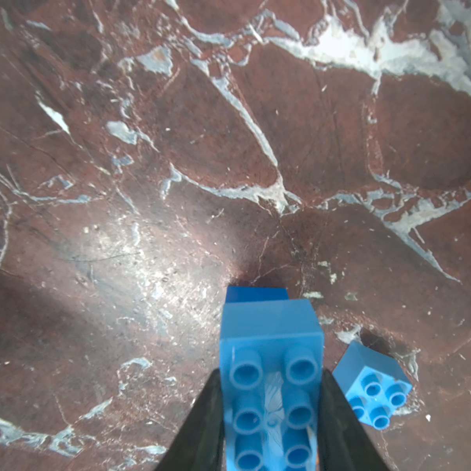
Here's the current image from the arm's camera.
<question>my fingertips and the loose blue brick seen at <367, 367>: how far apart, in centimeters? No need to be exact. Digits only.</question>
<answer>7</answer>
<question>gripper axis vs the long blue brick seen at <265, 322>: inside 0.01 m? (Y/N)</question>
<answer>N.</answer>
